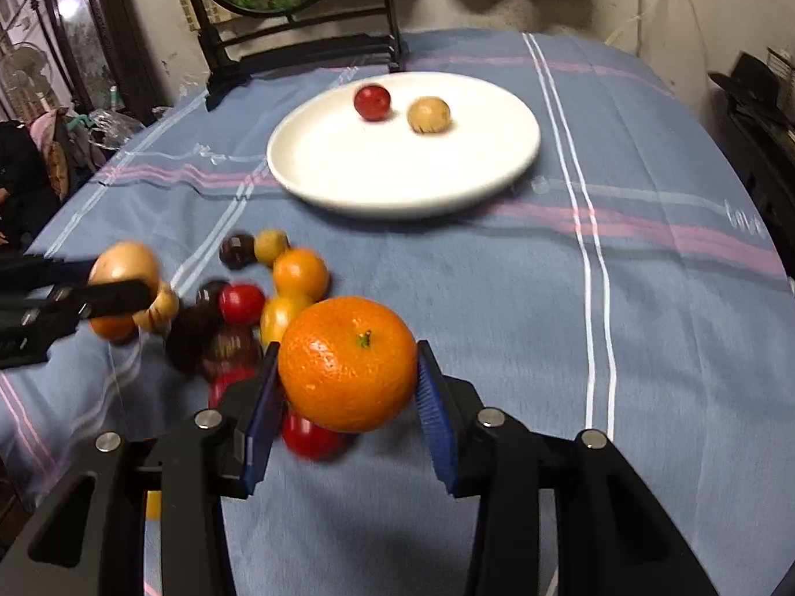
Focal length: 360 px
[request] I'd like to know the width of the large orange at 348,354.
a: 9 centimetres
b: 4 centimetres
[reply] b: 4 centimetres
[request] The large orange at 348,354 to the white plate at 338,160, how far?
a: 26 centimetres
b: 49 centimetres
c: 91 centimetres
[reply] a: 26 centimetres
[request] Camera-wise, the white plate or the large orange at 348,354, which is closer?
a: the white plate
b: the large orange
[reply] b: the large orange
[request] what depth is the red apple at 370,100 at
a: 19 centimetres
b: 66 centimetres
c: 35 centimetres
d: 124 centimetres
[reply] c: 35 centimetres
